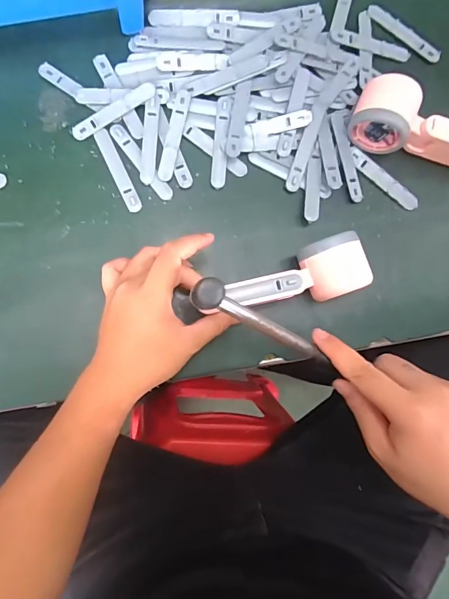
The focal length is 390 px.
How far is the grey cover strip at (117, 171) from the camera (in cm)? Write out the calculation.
Opposite edges: (99, 130), (137, 212)
Real size: about 9.3 cm
Size in the image = sqrt((137 - 99)^2 + (212 - 130)^2) = 90 px
Distance = focal length * real size / size in the image = 390 * 9.3 / 90 = 40.3 cm
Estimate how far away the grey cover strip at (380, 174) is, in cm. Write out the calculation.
Opposite edges: (351, 154), (416, 208)
Real size: about 9.0 cm
Size in the image = sqrt((416 - 351)^2 + (208 - 154)^2) = 85 px
Distance = focal length * real size / size in the image = 390 * 9.0 / 85 = 41.3 cm
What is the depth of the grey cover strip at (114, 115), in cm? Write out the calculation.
Opposite edges: (74, 137), (154, 86)
Real size: about 9.8 cm
Size in the image = sqrt((154 - 74)^2 + (137 - 86)^2) = 95 px
Distance = focal length * real size / size in the image = 390 * 9.8 / 95 = 40.2 cm
